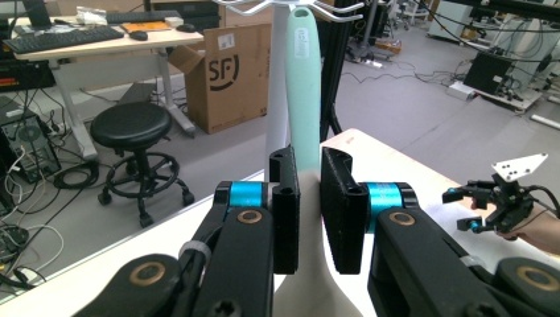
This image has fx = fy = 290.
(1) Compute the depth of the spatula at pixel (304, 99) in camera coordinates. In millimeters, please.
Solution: 118 mm.
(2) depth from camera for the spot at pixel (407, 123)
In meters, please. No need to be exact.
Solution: 2.41 m.
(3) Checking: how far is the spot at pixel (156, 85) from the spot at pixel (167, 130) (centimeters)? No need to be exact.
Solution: 137 cm.
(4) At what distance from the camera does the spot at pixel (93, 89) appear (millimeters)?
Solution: 2286 mm.
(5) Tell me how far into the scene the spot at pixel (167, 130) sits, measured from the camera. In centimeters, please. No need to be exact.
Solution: 120 cm.
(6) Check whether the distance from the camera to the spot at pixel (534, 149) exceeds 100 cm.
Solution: Yes.
